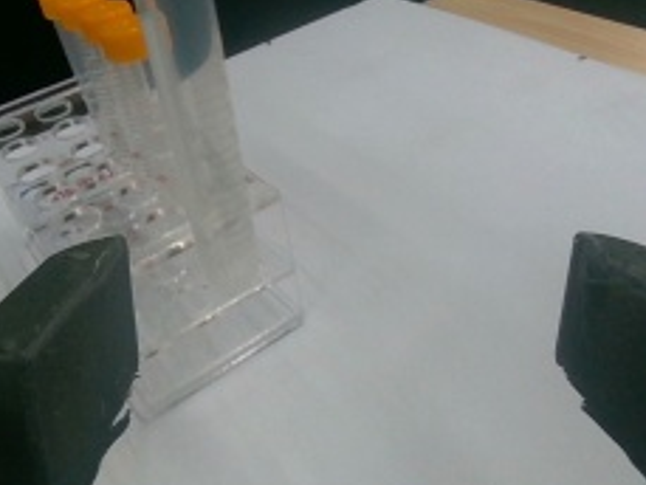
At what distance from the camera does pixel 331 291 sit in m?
0.28

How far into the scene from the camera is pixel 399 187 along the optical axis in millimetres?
335

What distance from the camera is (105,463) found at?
0.735 ft

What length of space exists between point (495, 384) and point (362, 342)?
56mm

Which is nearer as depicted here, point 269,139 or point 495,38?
point 269,139

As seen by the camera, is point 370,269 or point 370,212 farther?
point 370,212

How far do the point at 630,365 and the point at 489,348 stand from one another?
0.16m

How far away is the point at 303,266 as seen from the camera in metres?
0.30

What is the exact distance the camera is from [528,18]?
529mm

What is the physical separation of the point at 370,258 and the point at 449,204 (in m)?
0.06

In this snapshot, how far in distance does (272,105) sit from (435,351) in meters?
0.23

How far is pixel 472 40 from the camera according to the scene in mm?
462

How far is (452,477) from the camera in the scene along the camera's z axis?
207mm

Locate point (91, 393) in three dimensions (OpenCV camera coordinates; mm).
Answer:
(-31, 20, 80)

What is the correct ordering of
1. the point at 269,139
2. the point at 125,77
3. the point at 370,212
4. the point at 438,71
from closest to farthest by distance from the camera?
the point at 125,77 < the point at 370,212 < the point at 269,139 < the point at 438,71

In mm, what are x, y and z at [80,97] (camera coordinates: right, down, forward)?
(-117, -70, 297)

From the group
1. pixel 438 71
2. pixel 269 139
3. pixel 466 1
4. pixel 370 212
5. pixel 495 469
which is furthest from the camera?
pixel 466 1

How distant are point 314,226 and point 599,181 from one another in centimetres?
14.8

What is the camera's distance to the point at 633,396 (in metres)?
0.09

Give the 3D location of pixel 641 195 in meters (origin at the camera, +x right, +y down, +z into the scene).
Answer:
(0.157, -0.023, 0.308)

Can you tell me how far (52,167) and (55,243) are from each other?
5.3cm

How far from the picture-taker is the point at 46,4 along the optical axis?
266 mm

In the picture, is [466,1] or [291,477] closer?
[291,477]
